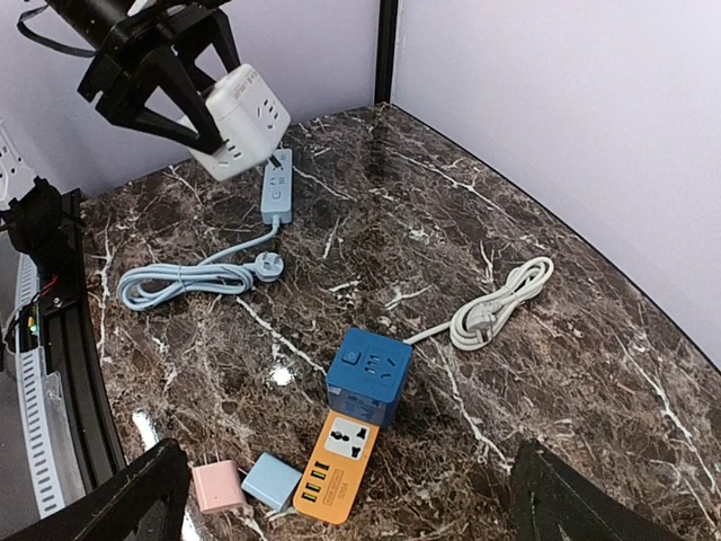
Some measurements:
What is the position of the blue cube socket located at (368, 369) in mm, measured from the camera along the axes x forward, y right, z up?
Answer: (308, 16, -80)
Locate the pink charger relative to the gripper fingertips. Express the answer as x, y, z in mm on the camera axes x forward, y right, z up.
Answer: (201, -118, -134)
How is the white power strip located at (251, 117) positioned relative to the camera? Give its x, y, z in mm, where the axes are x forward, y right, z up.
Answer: (229, -63, 98)
